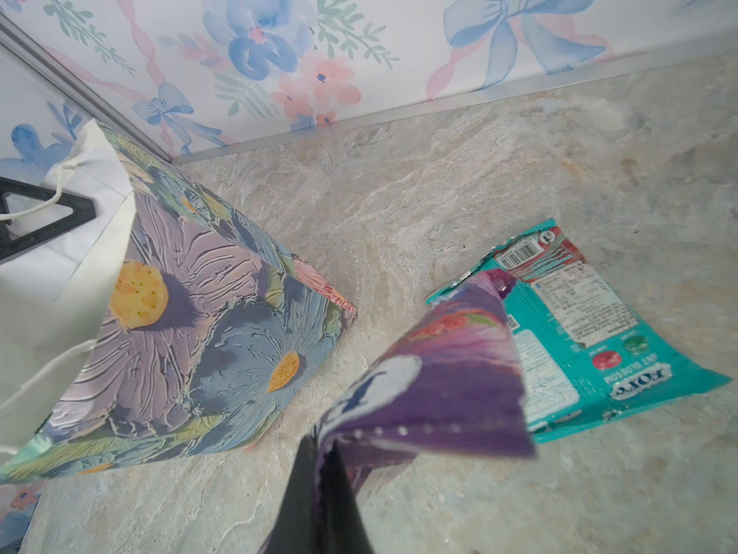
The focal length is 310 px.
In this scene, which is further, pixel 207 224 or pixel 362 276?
pixel 362 276

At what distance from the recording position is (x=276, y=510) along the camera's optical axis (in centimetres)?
31.4

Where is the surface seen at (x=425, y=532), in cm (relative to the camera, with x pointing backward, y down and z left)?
(-27.3, 20.3, -4.5)

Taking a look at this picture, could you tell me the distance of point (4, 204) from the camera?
7.79 inches

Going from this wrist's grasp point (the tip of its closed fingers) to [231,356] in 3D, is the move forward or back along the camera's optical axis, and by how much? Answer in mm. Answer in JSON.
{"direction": "forward", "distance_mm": 91}

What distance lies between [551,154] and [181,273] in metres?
0.376

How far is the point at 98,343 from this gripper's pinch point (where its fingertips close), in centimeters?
9.9

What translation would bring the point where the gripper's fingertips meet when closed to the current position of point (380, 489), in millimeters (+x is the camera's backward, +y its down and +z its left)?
(-202, 135, -25)

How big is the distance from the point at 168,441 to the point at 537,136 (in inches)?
17.20

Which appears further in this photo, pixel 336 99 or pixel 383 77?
pixel 336 99

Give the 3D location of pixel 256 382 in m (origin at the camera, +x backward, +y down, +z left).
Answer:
(-0.219, 0.074, 0.084)

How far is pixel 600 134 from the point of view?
35.5cm

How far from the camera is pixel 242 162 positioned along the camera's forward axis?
53.8cm

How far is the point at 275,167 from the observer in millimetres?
503

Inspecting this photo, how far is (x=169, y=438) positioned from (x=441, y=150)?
39.6 centimetres

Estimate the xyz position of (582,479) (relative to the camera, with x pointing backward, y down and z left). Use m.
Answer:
(-0.263, 0.144, -0.158)

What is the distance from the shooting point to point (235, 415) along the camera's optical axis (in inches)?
8.73

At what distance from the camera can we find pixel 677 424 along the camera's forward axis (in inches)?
10.33

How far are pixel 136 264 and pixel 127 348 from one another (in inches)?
1.38

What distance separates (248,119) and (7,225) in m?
0.409

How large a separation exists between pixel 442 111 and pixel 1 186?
0.456m

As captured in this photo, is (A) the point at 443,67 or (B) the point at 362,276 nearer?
(B) the point at 362,276

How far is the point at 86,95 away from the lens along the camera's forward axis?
0.505 metres

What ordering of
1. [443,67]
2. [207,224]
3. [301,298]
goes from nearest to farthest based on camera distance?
[207,224]
[301,298]
[443,67]

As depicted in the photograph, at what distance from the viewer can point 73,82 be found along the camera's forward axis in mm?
484

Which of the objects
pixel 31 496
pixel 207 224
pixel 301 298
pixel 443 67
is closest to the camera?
pixel 207 224

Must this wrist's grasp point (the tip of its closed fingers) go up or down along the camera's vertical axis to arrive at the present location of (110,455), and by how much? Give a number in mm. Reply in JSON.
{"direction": "down", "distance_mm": 41}
